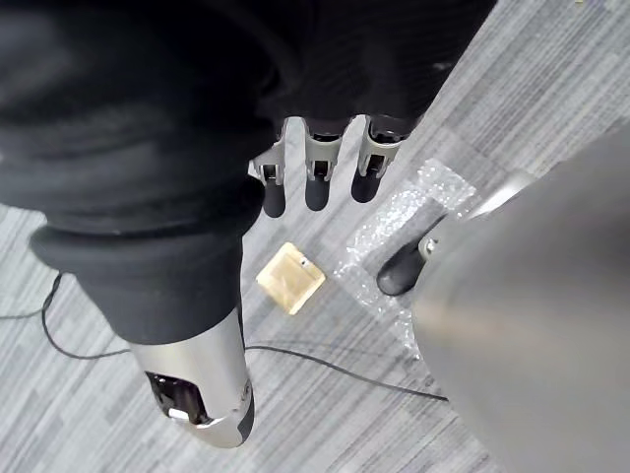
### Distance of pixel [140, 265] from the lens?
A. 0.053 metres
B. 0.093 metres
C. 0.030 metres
A

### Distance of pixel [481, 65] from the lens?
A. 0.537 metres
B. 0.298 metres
A

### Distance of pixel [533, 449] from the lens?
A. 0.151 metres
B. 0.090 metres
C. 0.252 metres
B

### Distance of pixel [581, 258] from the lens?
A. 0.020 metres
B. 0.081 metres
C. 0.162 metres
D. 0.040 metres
B

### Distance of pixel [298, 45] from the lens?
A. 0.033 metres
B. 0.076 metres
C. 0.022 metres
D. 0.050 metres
D

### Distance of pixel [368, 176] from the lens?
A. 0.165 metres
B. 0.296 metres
A

